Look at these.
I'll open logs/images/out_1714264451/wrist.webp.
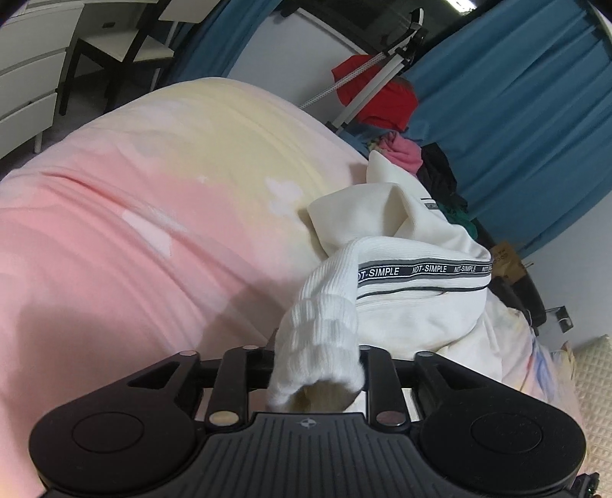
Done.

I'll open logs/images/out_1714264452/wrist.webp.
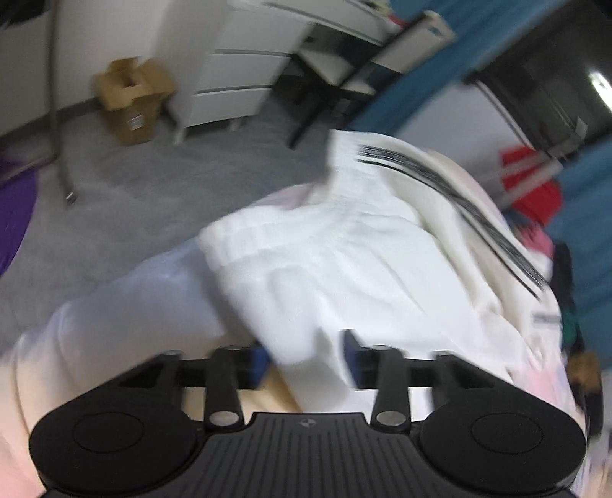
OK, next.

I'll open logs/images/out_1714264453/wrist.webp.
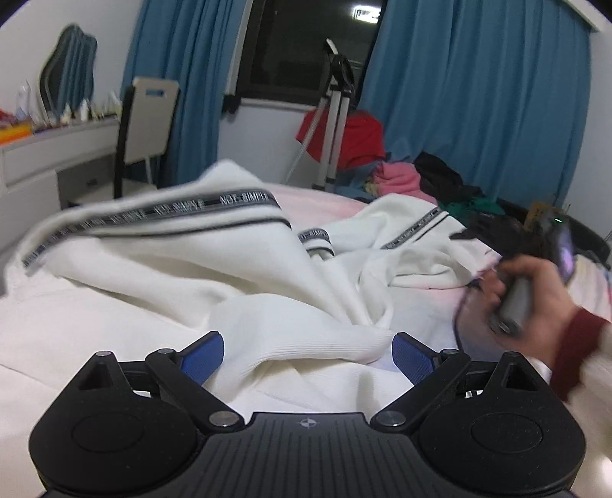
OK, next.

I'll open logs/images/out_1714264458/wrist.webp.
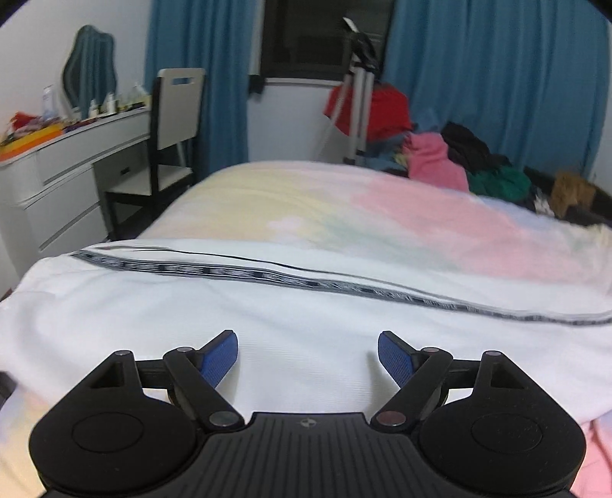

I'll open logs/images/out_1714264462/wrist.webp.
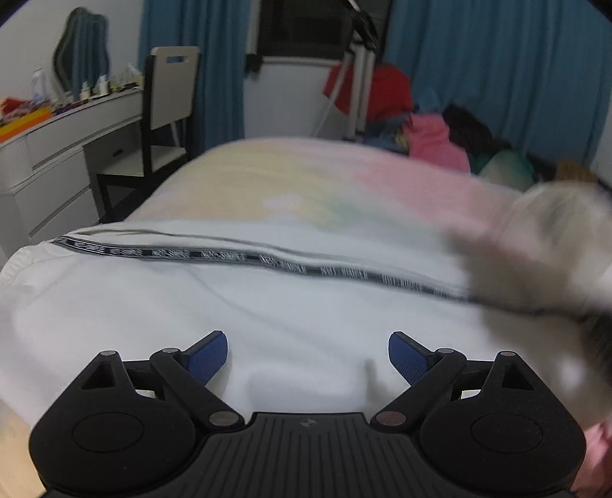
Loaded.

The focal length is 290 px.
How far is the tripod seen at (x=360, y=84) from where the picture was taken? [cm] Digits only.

94.8

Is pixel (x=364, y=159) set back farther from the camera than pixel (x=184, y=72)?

No.

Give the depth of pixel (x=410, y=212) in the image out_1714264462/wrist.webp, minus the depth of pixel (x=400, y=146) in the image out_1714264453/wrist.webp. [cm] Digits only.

-104.7

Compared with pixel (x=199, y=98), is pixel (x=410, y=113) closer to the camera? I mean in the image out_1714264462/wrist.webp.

Yes.

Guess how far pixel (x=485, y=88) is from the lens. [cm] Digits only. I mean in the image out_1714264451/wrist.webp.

115.7

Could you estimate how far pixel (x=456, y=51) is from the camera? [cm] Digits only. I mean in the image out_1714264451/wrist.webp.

105.7

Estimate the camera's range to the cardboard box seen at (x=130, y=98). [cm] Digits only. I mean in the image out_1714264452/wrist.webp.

71.5

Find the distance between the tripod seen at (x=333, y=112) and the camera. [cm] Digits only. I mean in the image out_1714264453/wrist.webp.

100.0

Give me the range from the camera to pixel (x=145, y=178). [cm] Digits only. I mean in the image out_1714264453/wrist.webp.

162.2

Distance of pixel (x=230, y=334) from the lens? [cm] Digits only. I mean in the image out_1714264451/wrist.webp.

21.4

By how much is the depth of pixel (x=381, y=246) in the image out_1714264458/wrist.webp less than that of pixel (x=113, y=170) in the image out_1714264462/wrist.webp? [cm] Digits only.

73.5

